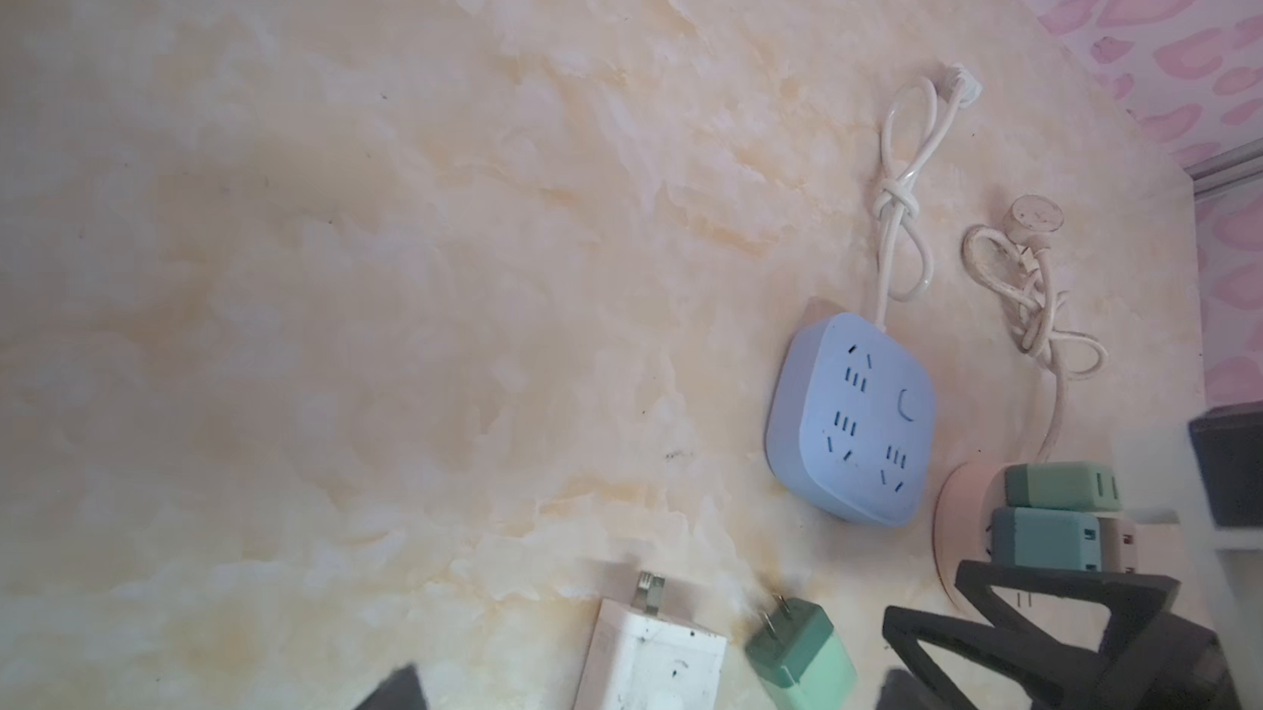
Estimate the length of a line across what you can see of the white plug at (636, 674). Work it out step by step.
Actual size ≈ 5.8 cm
Edge pixels: (584, 664), (717, 691)
Size in pixels = √((717 − 584)² + (691 − 664)²) = 136 px
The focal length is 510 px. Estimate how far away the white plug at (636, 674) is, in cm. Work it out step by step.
Depth = focal length × actual size ÷ size in pixels = 510 × 5.8 ÷ 136 = 21.8 cm
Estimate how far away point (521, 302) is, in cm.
22.9
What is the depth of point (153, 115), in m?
0.18
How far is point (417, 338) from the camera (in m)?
0.21
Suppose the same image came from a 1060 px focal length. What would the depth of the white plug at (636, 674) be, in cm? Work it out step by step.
Depth = focal length × actual size ÷ size in pixels = 1060 × 5.8 ÷ 136 = 45.2 cm
